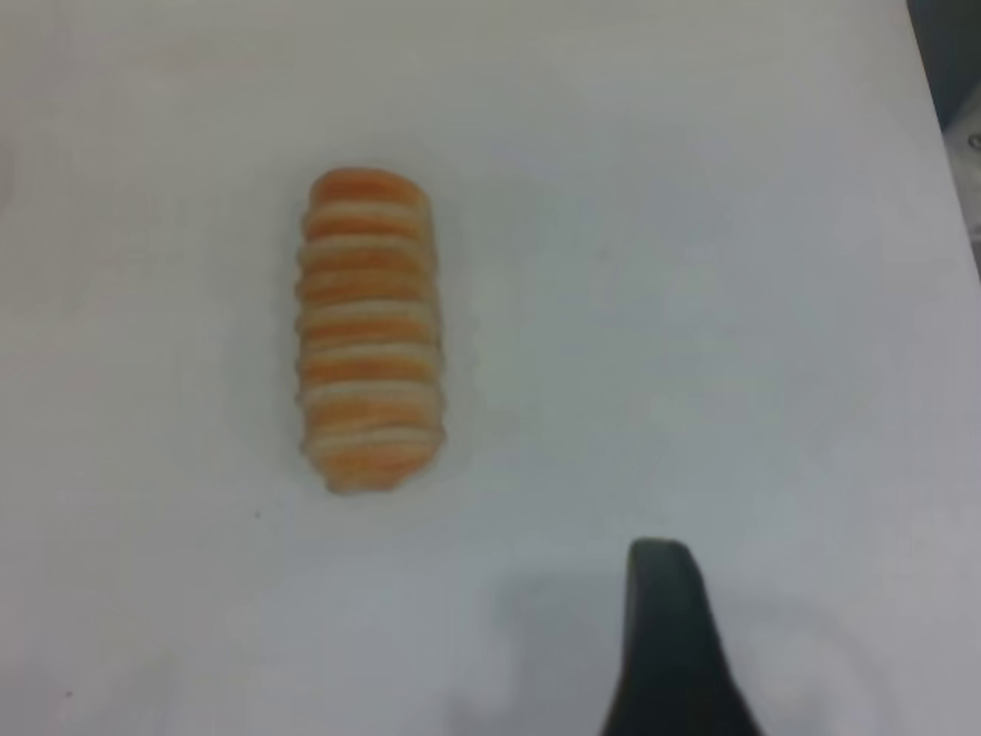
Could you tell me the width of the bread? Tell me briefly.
About 6.3 cm, judging by the image.
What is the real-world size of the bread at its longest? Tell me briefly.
Estimated 14.4 cm.
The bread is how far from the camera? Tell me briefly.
The bread sits about 39.0 cm away.
